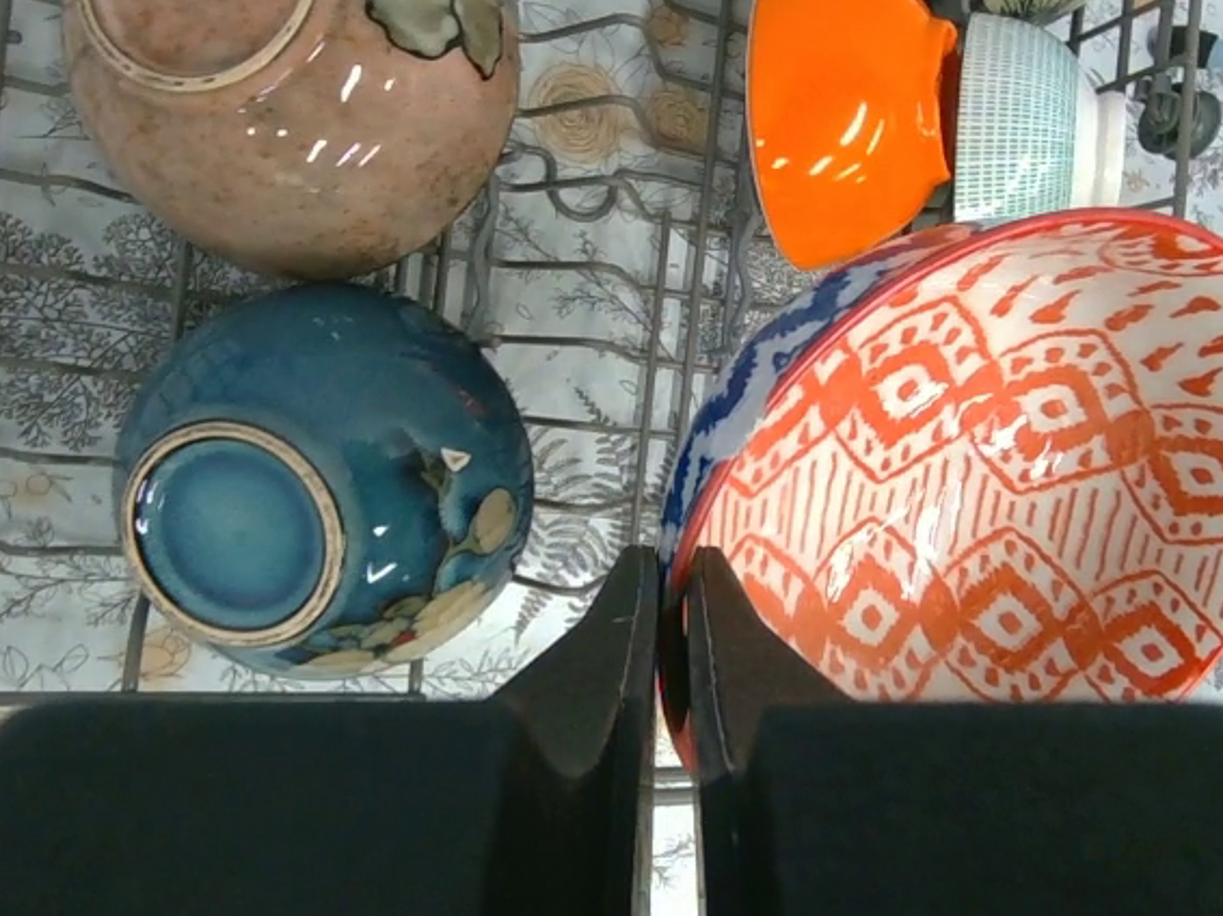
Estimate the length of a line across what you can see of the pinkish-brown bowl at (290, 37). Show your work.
Real size ≈ 11.5 cm
Edges: (72, 93), (515, 93)
Size in the image = 515 - 72 = 443 px
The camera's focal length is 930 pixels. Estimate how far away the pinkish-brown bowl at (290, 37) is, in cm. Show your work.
Distance from the camera = focal length * real size / size in the image = 930 * 11.5 / 443 = 24.1 cm
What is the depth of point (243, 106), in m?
0.231
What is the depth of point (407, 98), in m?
0.245
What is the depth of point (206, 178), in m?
0.242
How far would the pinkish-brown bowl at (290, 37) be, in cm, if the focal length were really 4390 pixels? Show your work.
Distance from the camera = focal length * real size / size in the image = 4390 * 11.5 / 443 = 114.0 cm
